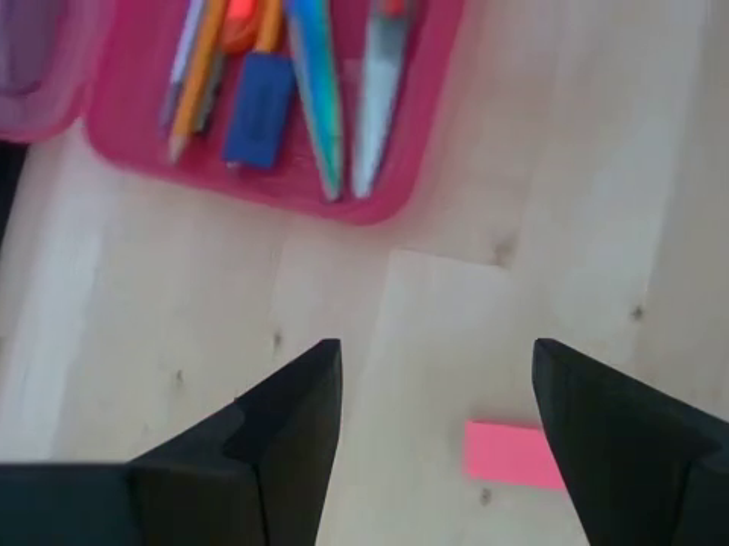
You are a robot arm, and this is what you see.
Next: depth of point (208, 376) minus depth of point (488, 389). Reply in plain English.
That's about 1.5 in.
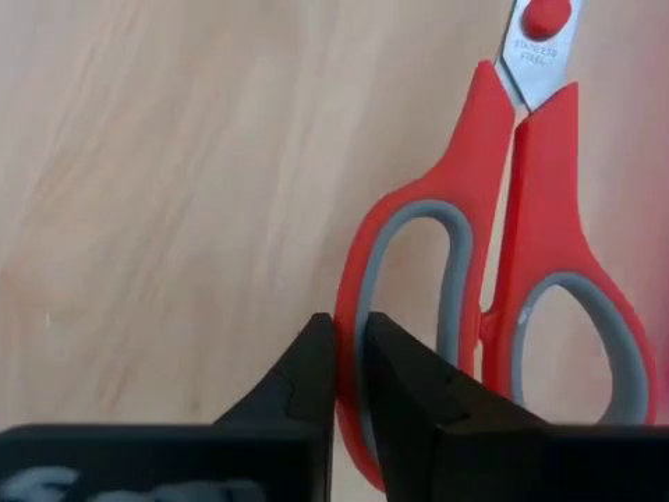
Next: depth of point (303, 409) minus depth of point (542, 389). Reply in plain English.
That's about -3.9 in.
